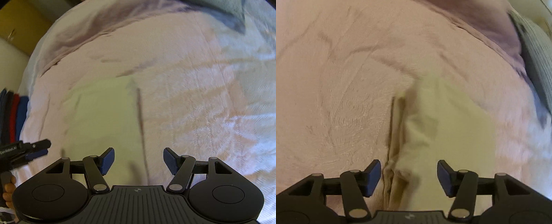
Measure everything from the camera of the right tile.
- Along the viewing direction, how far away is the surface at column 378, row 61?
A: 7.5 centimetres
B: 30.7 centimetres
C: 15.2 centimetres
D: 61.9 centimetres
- B
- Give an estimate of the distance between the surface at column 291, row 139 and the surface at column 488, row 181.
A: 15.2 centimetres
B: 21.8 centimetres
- B
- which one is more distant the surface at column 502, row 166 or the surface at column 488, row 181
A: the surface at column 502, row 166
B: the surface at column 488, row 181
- A
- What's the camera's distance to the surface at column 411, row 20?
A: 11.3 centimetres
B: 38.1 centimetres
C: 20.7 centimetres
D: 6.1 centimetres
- B
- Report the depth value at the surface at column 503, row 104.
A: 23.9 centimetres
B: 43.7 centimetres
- B
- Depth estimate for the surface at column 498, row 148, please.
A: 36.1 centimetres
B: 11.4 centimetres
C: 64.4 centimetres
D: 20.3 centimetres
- A
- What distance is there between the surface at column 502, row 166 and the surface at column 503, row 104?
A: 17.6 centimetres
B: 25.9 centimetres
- A
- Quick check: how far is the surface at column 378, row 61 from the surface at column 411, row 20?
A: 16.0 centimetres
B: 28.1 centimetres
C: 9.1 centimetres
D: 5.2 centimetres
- A
